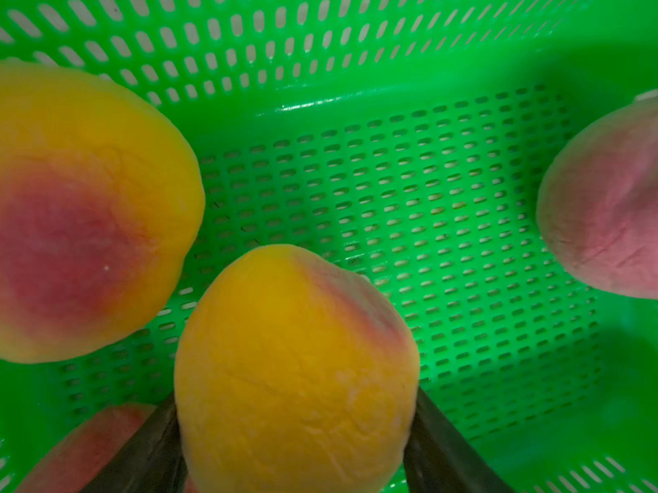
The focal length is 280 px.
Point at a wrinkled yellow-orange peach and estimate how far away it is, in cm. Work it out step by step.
Location: (290, 340)
Edge pixels: (174, 374), (419, 374)
Span in pixels = 419 - 174 = 245 px
Real span: about 6.4 cm
Depth = focal length * real span / span in pixels = 280 * 6.4 / 245 = 7.3 cm
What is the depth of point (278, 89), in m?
0.120
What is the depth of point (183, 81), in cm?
10.4
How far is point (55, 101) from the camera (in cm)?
6.1
